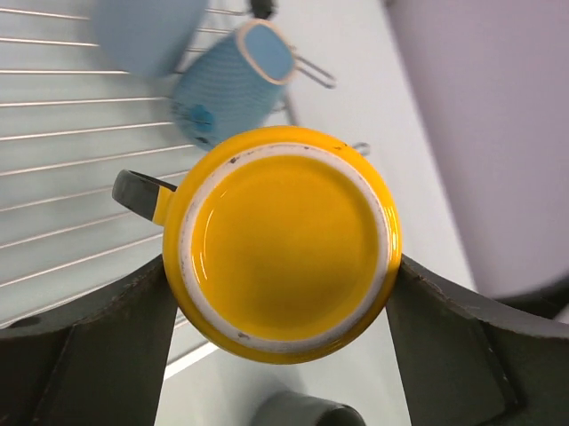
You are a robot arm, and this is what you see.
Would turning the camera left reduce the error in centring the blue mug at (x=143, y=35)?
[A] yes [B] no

[A] yes

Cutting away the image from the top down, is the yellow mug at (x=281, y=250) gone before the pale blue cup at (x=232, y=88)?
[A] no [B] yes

[A] no

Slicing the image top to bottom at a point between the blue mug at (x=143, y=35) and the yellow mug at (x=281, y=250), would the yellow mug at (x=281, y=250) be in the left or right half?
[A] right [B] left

[A] right

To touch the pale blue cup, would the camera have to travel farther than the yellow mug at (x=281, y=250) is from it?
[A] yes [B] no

[A] yes

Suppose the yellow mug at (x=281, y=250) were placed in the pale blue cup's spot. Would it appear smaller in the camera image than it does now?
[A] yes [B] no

[A] yes

